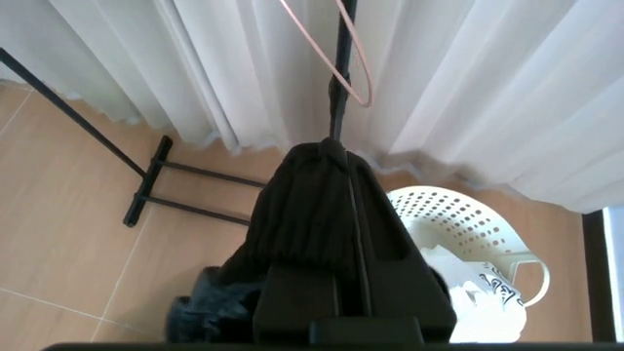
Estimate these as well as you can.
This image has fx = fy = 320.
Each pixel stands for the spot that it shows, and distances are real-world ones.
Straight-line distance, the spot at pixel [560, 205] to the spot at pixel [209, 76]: 138.7 centimeters.
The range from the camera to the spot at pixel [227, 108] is 108.5 centimeters.
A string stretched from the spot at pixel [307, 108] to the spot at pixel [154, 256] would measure 80.3 centimeters.
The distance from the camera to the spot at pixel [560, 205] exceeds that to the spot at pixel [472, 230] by 21.1 centimeters.
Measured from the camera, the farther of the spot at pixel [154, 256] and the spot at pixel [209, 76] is the spot at pixel [154, 256].
